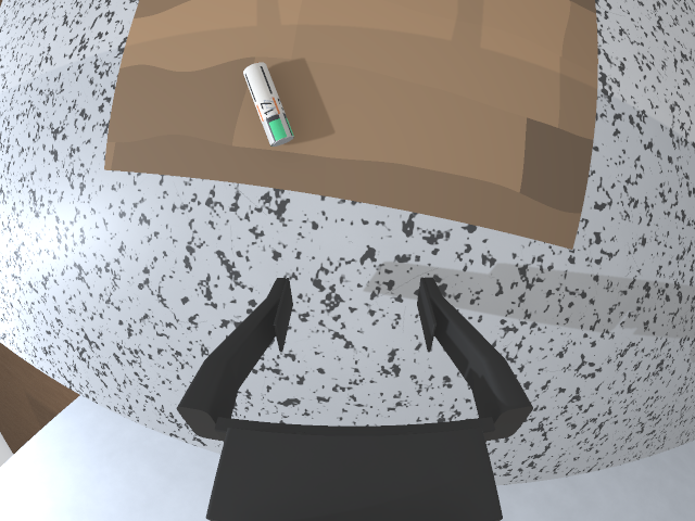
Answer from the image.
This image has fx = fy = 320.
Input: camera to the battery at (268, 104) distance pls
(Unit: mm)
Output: 156 mm.
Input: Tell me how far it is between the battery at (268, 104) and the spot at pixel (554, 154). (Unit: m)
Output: 0.172 m.
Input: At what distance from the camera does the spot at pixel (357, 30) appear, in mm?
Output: 154 mm.
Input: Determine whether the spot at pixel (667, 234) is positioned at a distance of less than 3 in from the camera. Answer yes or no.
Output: No.
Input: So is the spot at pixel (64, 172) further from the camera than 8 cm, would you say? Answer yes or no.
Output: Yes.
